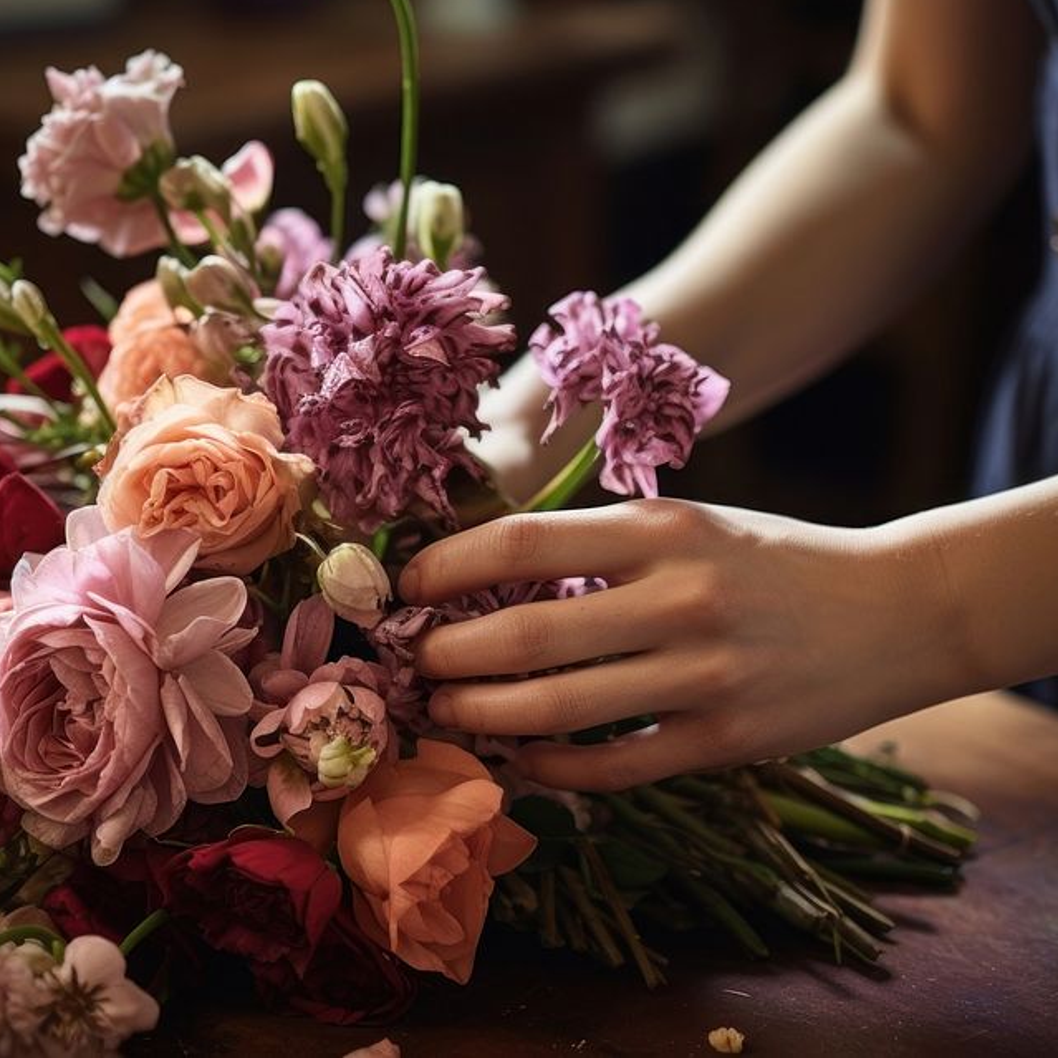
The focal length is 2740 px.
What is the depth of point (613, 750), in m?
0.90
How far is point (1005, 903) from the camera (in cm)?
98.0
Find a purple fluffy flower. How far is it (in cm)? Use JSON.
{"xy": [383, 379], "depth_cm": 84.6}
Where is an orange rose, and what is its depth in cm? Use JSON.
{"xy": [428, 855], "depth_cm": 84.4}
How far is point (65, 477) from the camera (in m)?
0.97
